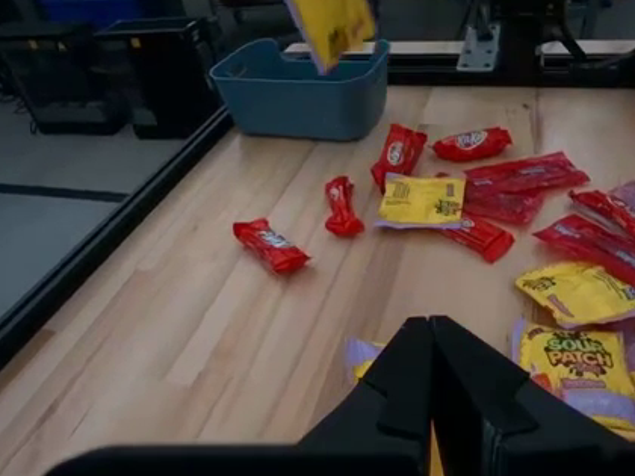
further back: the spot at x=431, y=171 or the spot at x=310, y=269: spot at x=431, y=171
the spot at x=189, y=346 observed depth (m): 0.379
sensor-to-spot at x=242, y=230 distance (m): 0.454
